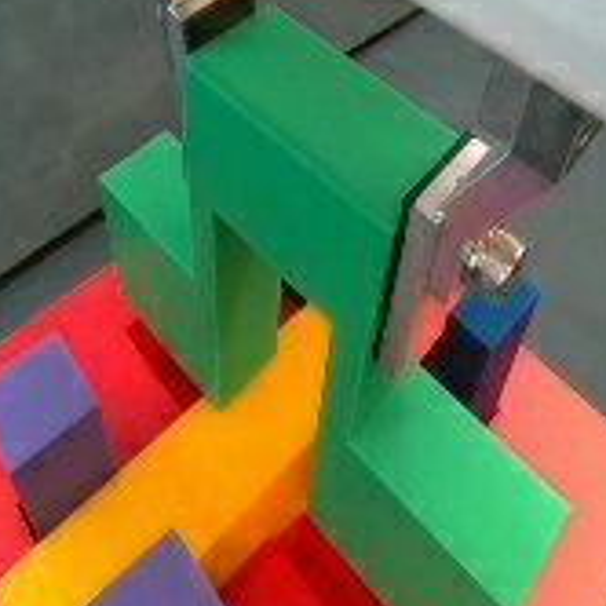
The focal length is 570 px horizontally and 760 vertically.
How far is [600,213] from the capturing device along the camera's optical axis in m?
0.403

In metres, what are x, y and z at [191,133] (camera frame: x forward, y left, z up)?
(0.151, 0.029, 0.033)

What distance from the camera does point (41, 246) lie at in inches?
14.36

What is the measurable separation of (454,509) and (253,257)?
0.270 feet

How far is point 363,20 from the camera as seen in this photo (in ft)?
1.649

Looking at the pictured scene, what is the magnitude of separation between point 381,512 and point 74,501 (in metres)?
0.101

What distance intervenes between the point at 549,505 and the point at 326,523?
0.223 ft

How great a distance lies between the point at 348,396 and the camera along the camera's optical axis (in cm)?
14.7

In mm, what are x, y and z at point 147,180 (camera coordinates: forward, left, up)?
(207, 56, 33)

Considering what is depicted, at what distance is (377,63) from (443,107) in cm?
6.8

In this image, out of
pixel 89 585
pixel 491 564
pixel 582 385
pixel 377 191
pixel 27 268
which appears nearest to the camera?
pixel 377 191

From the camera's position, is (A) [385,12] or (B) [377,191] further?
(A) [385,12]

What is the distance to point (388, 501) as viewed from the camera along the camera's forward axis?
154 millimetres

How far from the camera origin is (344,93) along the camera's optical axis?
0.455ft

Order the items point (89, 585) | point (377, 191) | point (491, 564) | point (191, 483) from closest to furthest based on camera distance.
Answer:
point (377, 191)
point (491, 564)
point (89, 585)
point (191, 483)

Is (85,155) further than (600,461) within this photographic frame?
Yes

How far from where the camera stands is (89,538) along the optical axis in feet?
0.573

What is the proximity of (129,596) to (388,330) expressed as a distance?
3.20 inches

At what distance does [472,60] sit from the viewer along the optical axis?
1.659 ft

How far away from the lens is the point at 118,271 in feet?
0.749

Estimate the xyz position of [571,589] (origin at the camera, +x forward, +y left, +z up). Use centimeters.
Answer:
(20.4, -9.6, -7.7)

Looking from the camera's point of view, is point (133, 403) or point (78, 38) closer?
point (133, 403)

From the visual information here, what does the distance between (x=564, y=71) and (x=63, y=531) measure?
6.64 inches
